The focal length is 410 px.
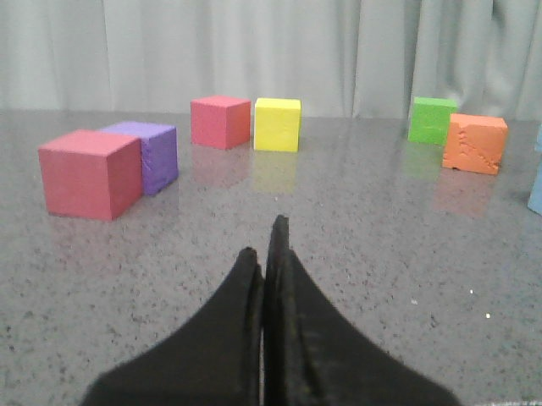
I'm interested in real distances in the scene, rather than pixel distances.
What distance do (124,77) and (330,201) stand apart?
501 millimetres

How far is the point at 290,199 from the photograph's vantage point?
1.354 ft

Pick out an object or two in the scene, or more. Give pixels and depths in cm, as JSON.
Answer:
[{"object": "red cube", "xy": [90, 173], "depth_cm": 33.8}, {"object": "purple cube", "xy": [148, 155], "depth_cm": 39.1}]

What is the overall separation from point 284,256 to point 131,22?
71.2 centimetres

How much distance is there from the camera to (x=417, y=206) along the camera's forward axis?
408mm

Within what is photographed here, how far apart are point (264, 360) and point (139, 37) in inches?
28.42

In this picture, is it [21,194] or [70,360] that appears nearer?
[70,360]

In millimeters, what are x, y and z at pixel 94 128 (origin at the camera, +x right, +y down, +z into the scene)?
(-270, -84, 637)

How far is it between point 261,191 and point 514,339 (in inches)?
10.01

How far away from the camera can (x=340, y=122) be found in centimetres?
74.9

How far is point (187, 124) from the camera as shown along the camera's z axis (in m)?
0.683

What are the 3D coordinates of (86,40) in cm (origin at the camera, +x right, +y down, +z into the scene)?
(-31.4, -24.5, 71.1)

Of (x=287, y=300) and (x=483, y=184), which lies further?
(x=483, y=184)

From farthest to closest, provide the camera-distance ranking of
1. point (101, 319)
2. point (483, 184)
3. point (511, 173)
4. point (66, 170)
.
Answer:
1. point (511, 173)
2. point (483, 184)
3. point (66, 170)
4. point (101, 319)

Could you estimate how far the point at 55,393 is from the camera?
19.2 cm

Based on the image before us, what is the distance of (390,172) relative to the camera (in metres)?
0.502

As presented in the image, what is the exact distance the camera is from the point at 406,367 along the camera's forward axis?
61mm

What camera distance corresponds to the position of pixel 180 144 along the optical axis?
57.7 centimetres
